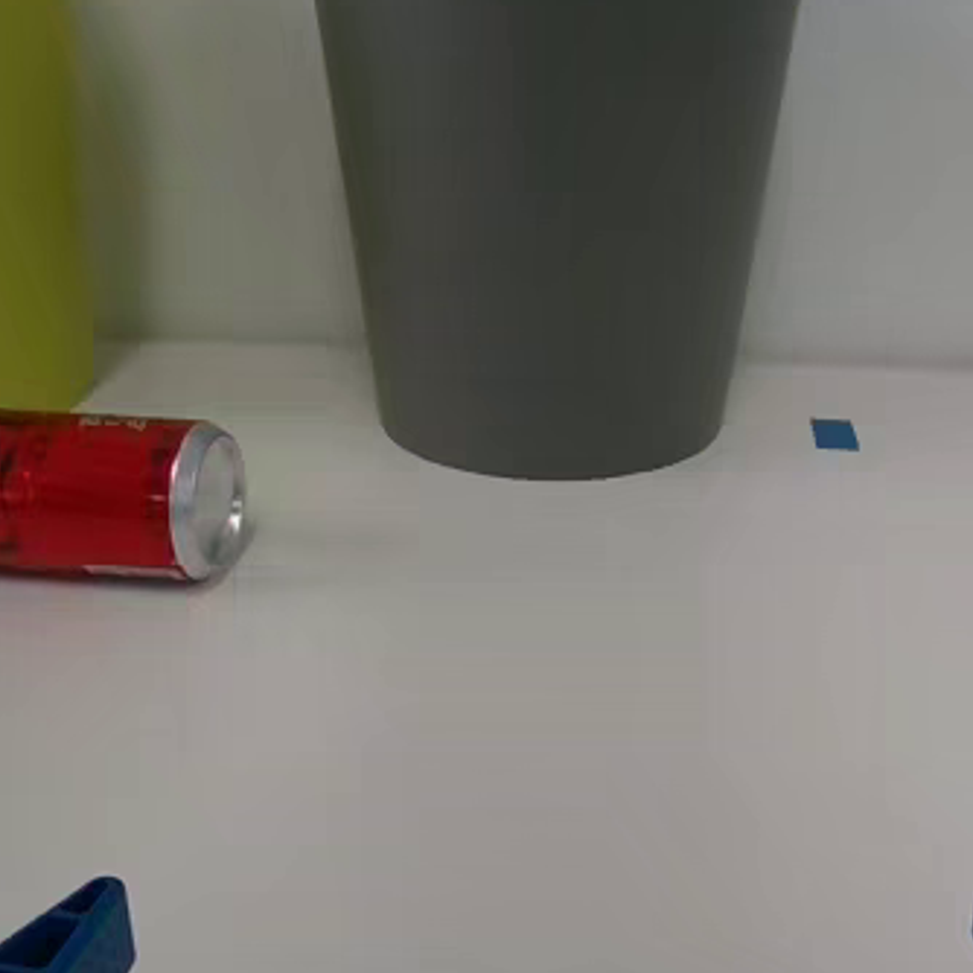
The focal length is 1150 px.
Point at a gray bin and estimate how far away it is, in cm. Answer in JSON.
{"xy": [557, 109], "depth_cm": 39.1}
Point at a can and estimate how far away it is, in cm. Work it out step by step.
Position in the image: (18, 490)
Opposite edges: (55, 573), (64, 416)
Size in pixels = sqrt((64 - 55)**2 + (573 - 416)**2) = 157 px
Real size ~ 5.1 cm
Distance from the camera = focal length * real size / size in pixels = 1150 * 5.1 / 157 = 37.4 cm
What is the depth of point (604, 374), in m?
0.446
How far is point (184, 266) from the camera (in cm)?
61.2
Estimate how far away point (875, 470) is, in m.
0.485
